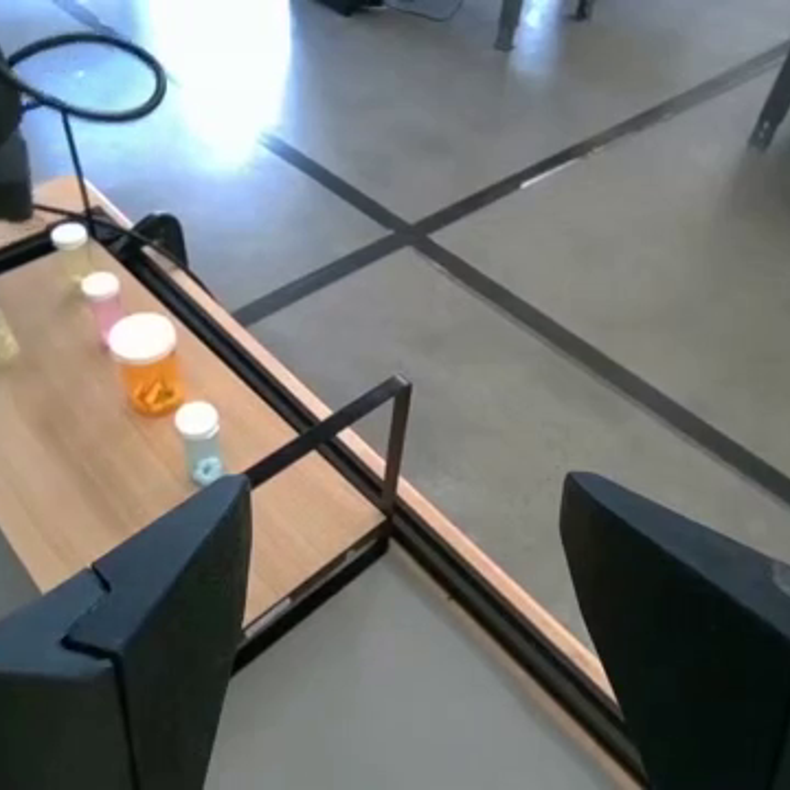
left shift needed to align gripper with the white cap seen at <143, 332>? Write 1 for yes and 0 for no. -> 1
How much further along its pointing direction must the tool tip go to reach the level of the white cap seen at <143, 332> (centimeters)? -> 38.0 cm
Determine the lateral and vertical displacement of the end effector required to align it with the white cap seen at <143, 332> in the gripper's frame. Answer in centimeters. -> 15.8 cm left and 7.5 cm down
